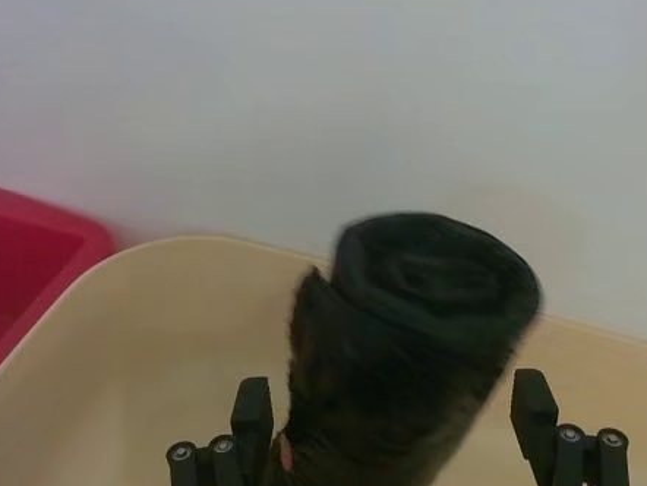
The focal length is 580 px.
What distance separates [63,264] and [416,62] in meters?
0.170

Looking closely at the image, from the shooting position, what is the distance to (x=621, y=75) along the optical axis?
6.90 inches

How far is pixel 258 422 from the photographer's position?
15.5 cm

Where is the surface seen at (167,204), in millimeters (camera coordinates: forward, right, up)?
(258, -68, 17)

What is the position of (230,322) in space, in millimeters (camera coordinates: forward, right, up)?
(263, -42, -36)

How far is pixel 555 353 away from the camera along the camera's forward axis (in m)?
0.243

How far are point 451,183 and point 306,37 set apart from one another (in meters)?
0.074

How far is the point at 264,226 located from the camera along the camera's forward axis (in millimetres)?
252

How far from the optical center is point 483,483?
256mm

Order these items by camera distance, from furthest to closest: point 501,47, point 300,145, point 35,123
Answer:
point 35,123 → point 300,145 → point 501,47

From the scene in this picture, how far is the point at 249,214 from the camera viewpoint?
25.1 cm

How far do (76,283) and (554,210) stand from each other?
17.7 cm

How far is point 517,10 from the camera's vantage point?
0.566 feet

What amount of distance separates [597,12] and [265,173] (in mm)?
132

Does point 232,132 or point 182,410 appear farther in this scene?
point 182,410

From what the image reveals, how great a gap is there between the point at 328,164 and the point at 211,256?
63 millimetres

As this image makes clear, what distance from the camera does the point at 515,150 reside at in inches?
7.92

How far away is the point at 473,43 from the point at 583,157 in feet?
0.185

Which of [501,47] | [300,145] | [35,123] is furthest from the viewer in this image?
[35,123]

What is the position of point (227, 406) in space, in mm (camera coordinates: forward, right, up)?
(265, -44, -75)

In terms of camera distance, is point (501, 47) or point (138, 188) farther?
point (138, 188)

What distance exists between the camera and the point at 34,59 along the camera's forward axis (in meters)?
0.229

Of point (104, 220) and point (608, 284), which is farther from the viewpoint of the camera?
point (104, 220)
